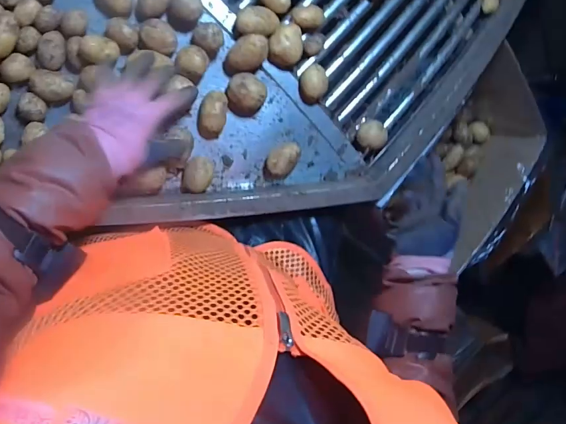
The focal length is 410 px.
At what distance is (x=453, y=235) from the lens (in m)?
0.494

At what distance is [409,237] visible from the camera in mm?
509

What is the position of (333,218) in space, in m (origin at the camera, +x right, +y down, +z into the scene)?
(0.121, 0.019, 0.982)

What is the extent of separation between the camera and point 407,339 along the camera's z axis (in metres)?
0.454

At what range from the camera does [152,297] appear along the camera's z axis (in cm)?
26.7

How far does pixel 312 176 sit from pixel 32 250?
0.398 m

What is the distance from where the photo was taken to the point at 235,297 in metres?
0.288

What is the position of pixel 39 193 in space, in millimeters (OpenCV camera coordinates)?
(-214, -11, 318)

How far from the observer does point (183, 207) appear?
1.676ft

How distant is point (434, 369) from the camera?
16.96 inches

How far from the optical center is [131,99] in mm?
425

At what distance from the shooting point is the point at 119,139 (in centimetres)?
40.3

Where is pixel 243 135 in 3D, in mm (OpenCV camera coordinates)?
(-54, -105, 555)
